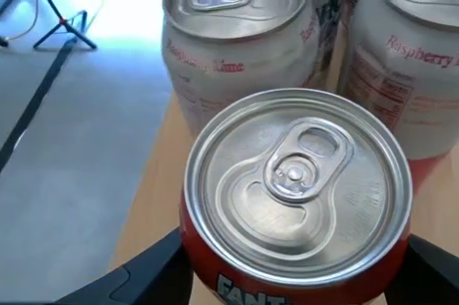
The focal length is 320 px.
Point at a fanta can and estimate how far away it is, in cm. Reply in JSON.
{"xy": [297, 215], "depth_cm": 7.2}
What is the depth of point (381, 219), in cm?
7.3
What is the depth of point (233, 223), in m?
0.073
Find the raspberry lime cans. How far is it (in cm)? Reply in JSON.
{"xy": [442, 69], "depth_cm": 10.7}
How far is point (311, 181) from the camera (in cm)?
7.6
